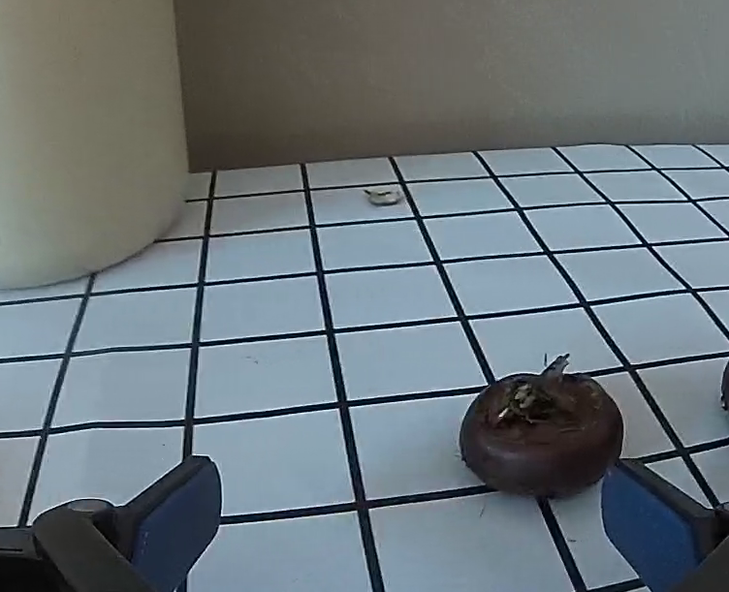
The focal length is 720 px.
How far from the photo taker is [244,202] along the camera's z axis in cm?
34.4

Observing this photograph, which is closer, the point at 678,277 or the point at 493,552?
the point at 493,552

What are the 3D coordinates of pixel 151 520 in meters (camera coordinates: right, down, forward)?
(-0.034, 0.035, 0.107)

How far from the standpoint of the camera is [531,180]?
1.182ft

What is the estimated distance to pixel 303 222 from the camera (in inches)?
12.79

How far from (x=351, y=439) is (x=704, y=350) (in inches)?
5.06

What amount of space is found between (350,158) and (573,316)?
19.5cm

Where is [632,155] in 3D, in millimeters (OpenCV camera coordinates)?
(152, -80, 389)

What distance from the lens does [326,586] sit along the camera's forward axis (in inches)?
6.46

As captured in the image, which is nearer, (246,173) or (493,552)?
(493,552)

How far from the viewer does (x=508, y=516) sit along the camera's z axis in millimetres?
181

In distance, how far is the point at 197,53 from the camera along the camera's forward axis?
370 mm

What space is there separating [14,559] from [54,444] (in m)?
0.132

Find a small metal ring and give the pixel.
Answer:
(381, 198)

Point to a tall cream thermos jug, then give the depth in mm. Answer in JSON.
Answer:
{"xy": [24, 12], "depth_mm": 226}

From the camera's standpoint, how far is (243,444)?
20.6 cm

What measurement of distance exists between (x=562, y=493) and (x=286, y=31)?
0.941 ft

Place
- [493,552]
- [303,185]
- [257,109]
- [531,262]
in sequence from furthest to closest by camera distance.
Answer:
[257,109] → [303,185] → [531,262] → [493,552]

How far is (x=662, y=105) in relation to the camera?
0.418 m
